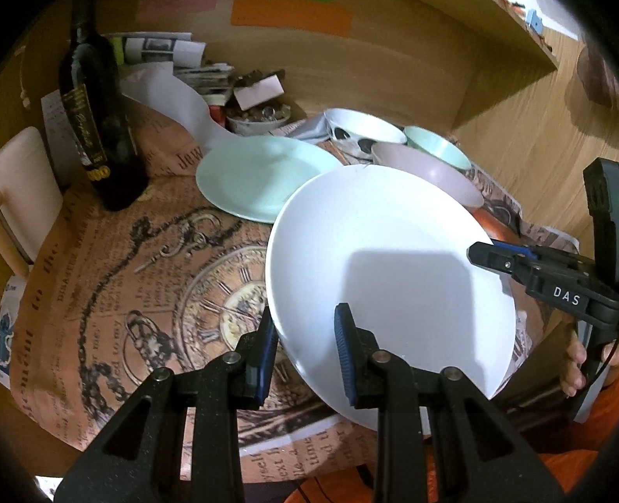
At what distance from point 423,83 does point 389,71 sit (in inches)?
3.29

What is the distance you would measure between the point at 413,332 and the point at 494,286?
8.5cm

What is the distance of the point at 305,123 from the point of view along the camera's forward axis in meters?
0.343

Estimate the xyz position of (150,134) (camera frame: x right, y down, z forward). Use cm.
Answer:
(-18.9, -14.0, 21.6)

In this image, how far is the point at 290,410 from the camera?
125mm

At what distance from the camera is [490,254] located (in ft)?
0.488

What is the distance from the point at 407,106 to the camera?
0.404 m

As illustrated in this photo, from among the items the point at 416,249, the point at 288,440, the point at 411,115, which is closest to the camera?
the point at 288,440

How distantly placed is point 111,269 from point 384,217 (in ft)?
0.784

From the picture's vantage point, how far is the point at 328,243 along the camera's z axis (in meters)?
0.152

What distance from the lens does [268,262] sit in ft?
0.378

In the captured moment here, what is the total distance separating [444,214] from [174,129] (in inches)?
11.77

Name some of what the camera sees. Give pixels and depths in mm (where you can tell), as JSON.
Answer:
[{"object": "white bowl", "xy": [363, 131]}, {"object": "grey-pink bowl", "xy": [426, 170], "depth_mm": 304}, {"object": "mint bowl", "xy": [437, 147], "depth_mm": 403}, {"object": "mint plate", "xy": [258, 174], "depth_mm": 278}, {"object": "large white plate", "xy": [387, 279], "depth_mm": 157}, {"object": "dark wine bottle", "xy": [98, 127]}]

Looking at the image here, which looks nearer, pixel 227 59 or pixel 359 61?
pixel 227 59

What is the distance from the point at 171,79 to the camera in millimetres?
199

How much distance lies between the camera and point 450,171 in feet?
0.949

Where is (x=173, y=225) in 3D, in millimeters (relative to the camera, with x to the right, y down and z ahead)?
(-130, -25, 204)

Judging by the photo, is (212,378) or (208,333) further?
(208,333)
